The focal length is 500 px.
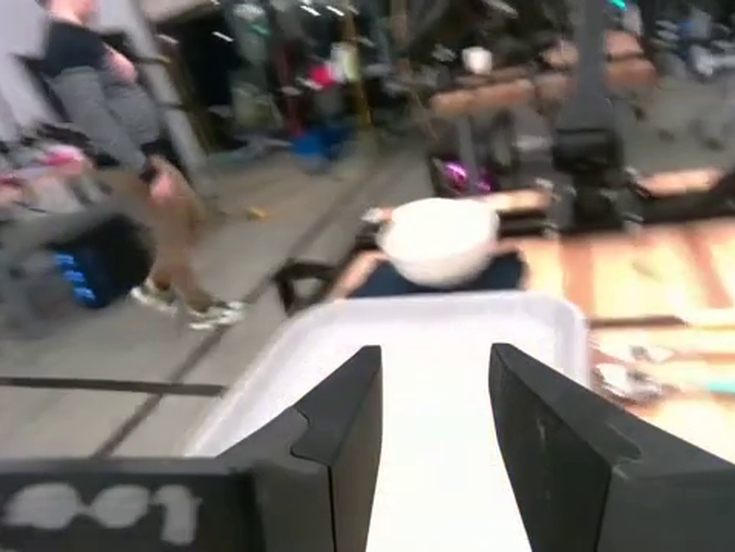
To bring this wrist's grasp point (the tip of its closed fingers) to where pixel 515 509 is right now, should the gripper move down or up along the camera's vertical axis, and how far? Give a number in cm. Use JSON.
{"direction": "down", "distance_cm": 14.8}

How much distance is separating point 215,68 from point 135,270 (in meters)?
2.700

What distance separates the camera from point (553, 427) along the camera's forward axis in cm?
7.1

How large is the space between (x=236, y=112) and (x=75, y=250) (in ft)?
9.207

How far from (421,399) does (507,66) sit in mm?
2007

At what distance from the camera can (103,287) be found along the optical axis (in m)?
3.198

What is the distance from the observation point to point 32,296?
3271 millimetres

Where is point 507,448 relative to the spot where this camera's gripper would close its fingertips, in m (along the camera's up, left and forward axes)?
(-0.012, -0.010, -0.018)

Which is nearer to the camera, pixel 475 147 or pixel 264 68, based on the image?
pixel 475 147

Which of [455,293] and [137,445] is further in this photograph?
[137,445]

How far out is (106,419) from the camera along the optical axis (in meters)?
2.108

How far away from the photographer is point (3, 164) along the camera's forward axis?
345.5 cm

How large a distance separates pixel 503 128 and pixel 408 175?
1.131 m

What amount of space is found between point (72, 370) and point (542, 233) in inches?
103.25

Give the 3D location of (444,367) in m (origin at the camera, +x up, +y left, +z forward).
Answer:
(-0.095, -0.081, 0.512)

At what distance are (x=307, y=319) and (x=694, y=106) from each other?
379.9 cm

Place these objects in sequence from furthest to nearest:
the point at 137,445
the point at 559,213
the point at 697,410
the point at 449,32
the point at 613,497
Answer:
the point at 137,445 > the point at 559,213 > the point at 449,32 > the point at 697,410 > the point at 613,497

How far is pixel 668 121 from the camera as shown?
336.6 cm

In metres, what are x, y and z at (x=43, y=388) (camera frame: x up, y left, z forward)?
(-0.551, 1.579, 2.488)

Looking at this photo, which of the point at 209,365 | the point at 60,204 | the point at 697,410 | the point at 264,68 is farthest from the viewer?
the point at 264,68

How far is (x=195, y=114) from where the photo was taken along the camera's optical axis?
5310 millimetres

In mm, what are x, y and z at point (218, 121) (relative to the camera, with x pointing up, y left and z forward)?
(1652, 1594, 5422)

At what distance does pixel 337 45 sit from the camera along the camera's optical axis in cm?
435.5

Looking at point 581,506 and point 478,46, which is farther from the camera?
point 478,46

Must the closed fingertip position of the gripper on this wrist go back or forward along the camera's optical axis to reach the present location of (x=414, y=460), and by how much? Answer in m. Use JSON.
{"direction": "forward", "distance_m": 0.305}

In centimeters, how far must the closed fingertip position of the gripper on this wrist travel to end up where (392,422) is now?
37.3

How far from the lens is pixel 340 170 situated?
4.664 metres
